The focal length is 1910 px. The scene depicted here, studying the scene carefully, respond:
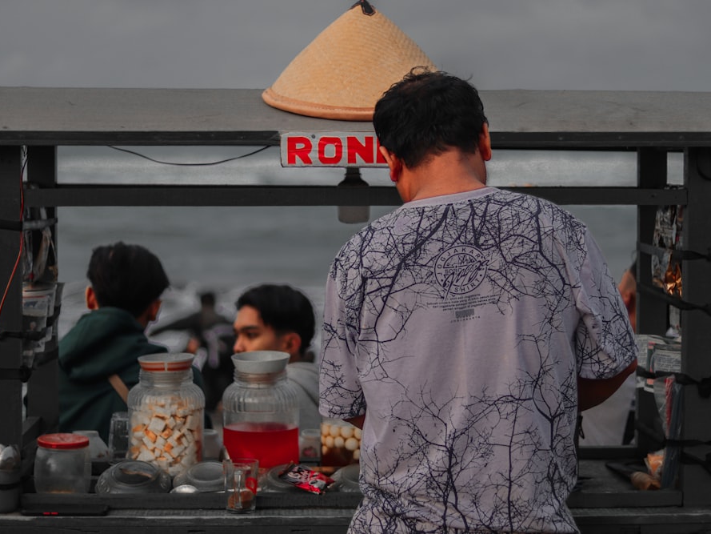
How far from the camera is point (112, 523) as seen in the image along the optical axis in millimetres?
5012

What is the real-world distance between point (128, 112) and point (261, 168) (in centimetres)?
3455

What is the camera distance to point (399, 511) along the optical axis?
3.26m

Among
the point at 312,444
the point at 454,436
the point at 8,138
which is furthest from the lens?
the point at 312,444

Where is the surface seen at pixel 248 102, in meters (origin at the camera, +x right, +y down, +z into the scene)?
(-0.31, -0.48, 5.60)

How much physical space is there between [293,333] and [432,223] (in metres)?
5.48

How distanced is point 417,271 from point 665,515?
85.1 inches

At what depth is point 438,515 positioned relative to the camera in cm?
321

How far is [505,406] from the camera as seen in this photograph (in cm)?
318

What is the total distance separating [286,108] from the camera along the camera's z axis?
5318mm

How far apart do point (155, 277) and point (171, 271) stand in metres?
22.0

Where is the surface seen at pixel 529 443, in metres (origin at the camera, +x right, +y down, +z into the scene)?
(0.30, 0.30, 3.23)

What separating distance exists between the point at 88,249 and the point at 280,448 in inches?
1252

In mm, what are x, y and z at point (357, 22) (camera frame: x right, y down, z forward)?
(7, -743, 5789)

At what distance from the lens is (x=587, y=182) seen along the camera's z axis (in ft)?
130

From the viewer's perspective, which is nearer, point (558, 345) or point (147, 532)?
point (558, 345)

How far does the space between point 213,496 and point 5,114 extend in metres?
1.17

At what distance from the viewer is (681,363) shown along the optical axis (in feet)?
17.6

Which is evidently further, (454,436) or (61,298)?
(61,298)

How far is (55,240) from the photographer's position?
6.39 m

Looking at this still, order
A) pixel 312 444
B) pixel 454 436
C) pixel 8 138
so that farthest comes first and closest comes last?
pixel 312 444 > pixel 8 138 > pixel 454 436

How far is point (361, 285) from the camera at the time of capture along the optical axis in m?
3.26

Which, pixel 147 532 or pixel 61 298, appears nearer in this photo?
pixel 147 532
